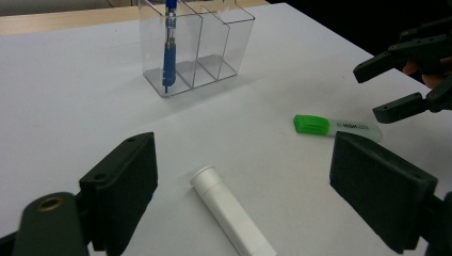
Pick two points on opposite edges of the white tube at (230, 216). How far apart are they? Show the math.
Actual span ≈ 2.3 cm
Endpoints: (220, 225), (243, 208)
Apparent span = √((243 - 220)² + (225 - 208)²) = 29 px
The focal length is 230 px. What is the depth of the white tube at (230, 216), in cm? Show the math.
Depth = focal length × actual span / apparent span = 230 × 2.3 / 29 = 18.2 cm
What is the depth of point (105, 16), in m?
0.420
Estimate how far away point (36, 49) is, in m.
0.293
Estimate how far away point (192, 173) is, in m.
0.222
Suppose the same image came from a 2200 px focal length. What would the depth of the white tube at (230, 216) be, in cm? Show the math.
Depth = focal length × actual span / apparent span = 2200 × 2.3 / 29 = 174.5 cm
